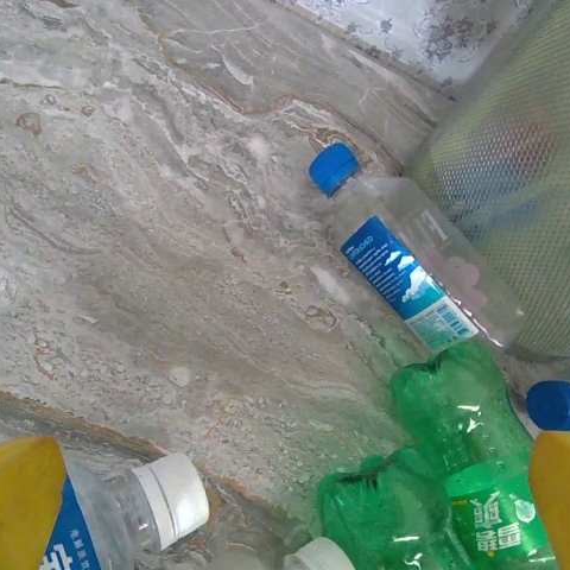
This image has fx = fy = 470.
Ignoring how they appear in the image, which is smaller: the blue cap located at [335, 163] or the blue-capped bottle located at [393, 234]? blue cap
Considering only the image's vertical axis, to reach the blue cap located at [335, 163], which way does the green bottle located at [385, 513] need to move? up
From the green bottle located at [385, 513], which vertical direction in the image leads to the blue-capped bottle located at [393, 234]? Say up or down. up
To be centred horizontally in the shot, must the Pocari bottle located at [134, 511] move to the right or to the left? right
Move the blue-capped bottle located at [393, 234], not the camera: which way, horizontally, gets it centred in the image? left
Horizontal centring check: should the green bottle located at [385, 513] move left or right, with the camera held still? left
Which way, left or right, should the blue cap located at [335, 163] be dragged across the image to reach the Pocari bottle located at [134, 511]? left
